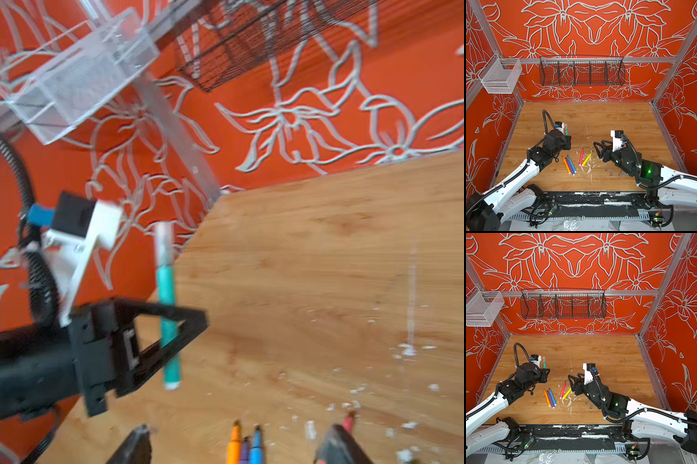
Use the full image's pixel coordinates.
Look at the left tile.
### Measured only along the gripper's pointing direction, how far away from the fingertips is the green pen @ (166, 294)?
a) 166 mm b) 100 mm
a

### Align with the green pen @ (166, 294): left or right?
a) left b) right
a

